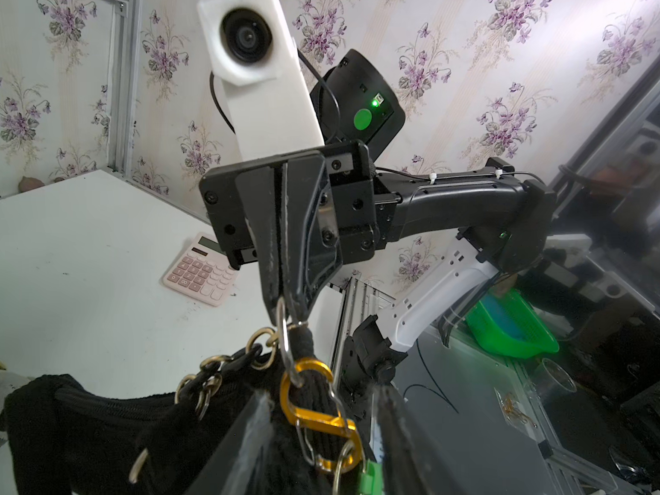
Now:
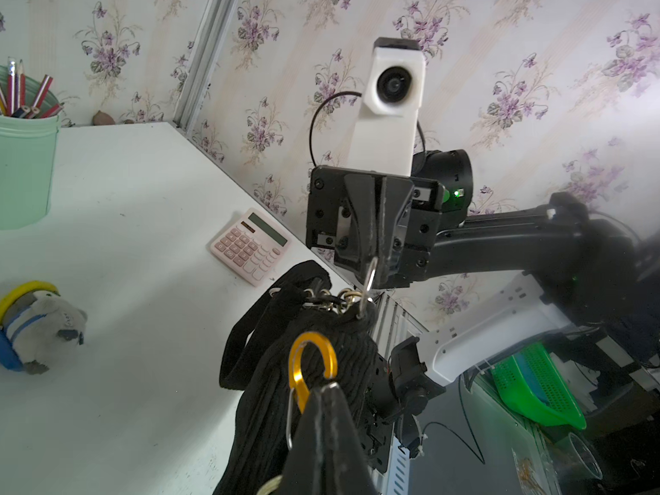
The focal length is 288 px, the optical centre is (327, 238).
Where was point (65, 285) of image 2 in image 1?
[11, 357]
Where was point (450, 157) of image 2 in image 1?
moved
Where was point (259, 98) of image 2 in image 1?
[187, 123]
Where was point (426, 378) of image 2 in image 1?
[391, 351]
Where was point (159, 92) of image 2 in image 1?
[84, 143]
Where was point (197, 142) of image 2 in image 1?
[138, 181]
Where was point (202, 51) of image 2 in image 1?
[118, 92]
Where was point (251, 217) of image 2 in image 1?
[201, 241]
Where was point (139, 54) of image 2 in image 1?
[51, 111]
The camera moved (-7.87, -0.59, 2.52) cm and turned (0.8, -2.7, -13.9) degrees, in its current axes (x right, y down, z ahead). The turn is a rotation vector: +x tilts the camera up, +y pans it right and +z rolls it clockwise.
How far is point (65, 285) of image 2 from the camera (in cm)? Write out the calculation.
Same point in image 1: (11, 357)
Lens distortion: small, but non-square pixels can throw off triangulation
Depth by eye: about 36.6 cm
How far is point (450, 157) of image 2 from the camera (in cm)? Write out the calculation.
Same point in image 1: it moved, so can't triangulate
Depth by eye: about 28.1 cm
